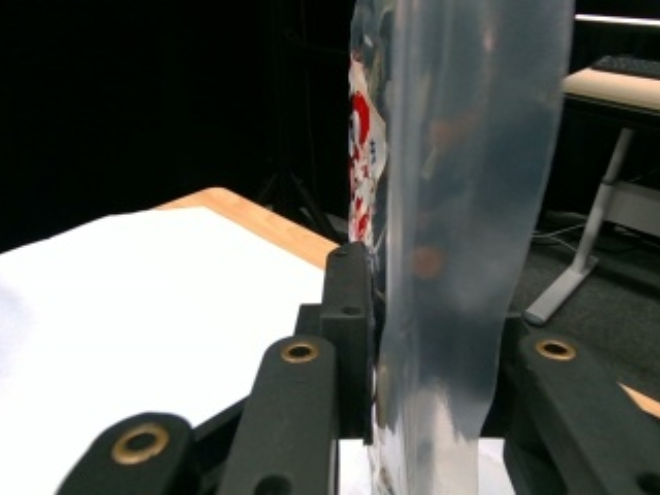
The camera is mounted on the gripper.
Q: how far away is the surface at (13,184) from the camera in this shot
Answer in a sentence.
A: I'd say 1.06 metres.
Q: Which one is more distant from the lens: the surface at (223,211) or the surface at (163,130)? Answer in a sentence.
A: The surface at (163,130) is farther.
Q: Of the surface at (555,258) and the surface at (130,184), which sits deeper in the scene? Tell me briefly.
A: the surface at (555,258)
